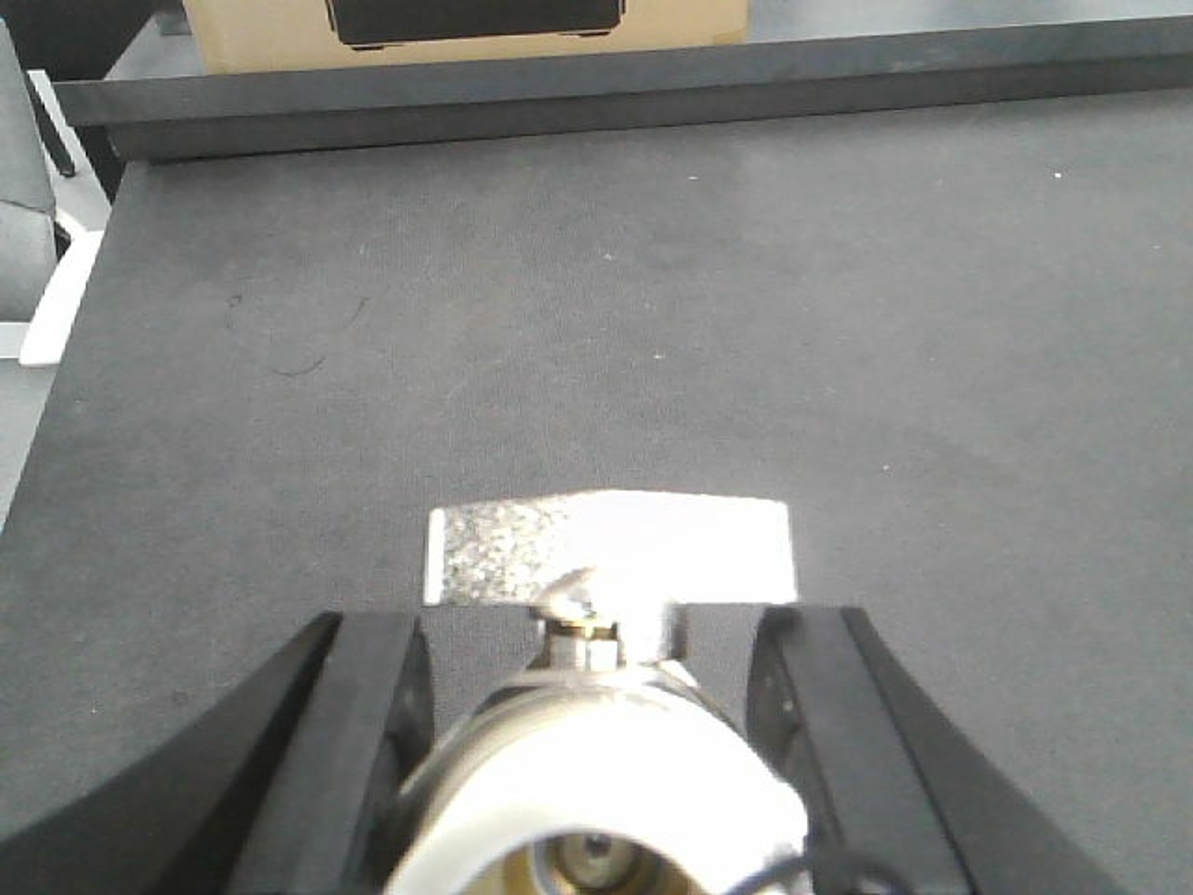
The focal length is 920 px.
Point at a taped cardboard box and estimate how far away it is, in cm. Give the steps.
Location: (246, 36)
Endpoints: (196, 36), (744, 36)
Apparent span = 744 − 196 = 548 px
Physical span ≈ 45.5 cm
Depth = focal length × physical span / apparent span = 920 × 45.5 / 548 = 76.4 cm
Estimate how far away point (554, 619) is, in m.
0.110
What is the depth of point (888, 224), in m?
0.767
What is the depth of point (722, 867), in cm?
8.1
